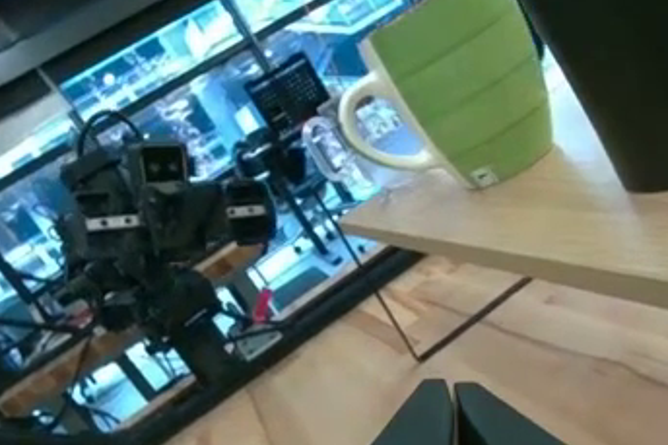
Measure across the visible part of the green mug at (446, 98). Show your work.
Real span ≈ 10.1 cm
Endpoints: (404, 14), (490, 186)
Apparent span = √((490 − 404)² + (186 − 14)²) = 192 px
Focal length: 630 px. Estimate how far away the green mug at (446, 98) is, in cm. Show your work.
Depth = focal length × real span ÷ apparent span = 630 × 10.1 ÷ 192 = 33.1 cm
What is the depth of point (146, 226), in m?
0.548
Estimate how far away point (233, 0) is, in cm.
348.1
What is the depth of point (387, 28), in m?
0.326
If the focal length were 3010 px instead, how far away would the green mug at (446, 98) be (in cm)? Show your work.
Depth = focal length × real span ÷ apparent span = 3010 × 10.1 ÷ 192 = 158.3 cm
